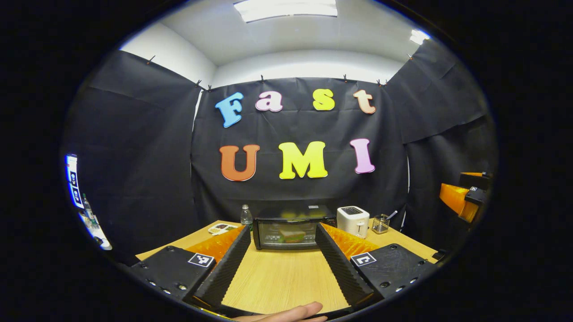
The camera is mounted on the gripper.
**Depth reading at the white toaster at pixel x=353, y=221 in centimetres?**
53.8

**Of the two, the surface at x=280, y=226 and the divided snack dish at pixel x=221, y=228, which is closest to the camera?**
surface at x=280, y=226

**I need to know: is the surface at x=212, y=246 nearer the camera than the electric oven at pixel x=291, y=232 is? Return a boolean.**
true

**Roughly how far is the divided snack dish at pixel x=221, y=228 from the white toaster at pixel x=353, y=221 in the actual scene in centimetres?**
72.5

